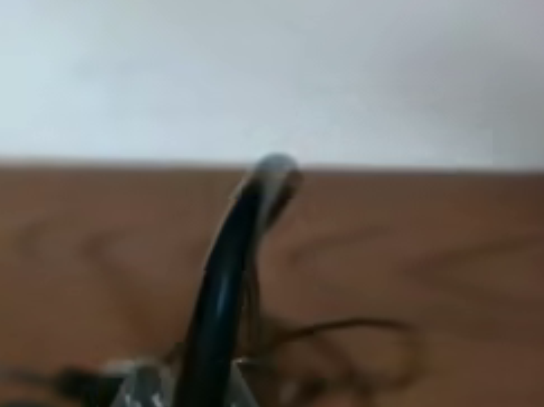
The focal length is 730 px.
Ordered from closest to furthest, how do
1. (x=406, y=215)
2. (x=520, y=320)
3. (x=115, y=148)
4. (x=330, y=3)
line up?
(x=330, y=3)
(x=520, y=320)
(x=406, y=215)
(x=115, y=148)

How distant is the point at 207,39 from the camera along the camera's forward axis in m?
0.603

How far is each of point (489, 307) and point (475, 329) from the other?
2.2cm

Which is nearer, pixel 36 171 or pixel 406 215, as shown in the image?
pixel 406 215

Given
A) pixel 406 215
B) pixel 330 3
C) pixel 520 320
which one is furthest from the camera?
pixel 406 215

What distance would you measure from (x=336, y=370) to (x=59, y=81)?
0.370m

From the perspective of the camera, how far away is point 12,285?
71.7 cm

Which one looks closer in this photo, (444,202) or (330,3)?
(330,3)

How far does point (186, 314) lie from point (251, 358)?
0.076m

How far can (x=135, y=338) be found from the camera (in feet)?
2.152

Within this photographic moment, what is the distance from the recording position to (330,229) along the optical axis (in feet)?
2.226

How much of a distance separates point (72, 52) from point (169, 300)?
0.246 m

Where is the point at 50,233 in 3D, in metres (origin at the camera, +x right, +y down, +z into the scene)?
(-0.234, 0.032, 0.743)

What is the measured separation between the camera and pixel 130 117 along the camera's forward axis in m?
0.717

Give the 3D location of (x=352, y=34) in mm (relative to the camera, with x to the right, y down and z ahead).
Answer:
(60, -131, 572)

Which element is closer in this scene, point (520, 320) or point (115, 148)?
point (520, 320)

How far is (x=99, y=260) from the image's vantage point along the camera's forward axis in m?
0.711

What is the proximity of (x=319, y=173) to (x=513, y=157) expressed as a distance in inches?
6.75

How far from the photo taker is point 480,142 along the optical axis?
65.4 centimetres

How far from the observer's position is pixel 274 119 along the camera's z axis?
2.229 ft

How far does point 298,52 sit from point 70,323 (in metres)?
0.329

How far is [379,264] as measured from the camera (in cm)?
64.9

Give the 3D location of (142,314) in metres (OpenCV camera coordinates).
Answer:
(-0.122, 0.102, 0.670)
